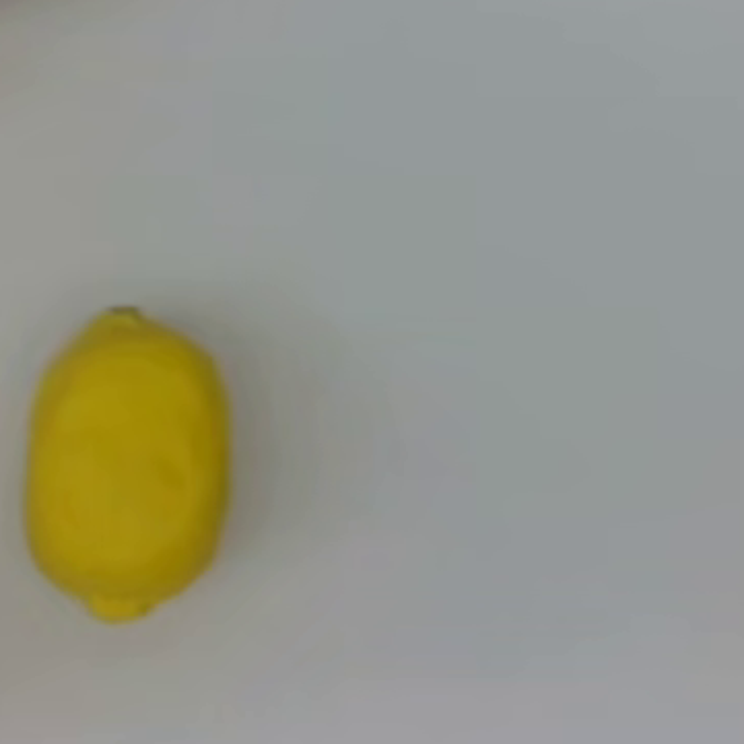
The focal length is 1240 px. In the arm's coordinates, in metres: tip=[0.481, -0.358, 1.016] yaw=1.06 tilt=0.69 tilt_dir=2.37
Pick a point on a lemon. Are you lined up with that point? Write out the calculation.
Lemon: pixel (128, 466)
Where the gripper would land, going straight down: (172, 624)
Offset right in the image ~ -0.018 m
Offset up in the image ~ 0.040 m
Image right, in the arm's axes = (cos(yaw), sin(yaw)) = (cos(1.06), sin(1.06)) = (0.489, 0.872)
Image up, in the arm's axes = (-sin(yaw), cos(yaw)) = (-0.872, 0.489)
Move = offset right * image right + offset up * image up = -0.018 * (0.489, 0.872) + 0.040 * (-0.872, 0.489) = (-0.044, 0.004) m
New position = tip + move = (0.481, -0.358) + (-0.044, 0.004) = (0.437, -0.354) m
Distance to move = sqrt((-0.044)**2 + 0.004**2) = 0.044 m
Lined up (within 0.02 m)? 0.044 >= 0.02, so no
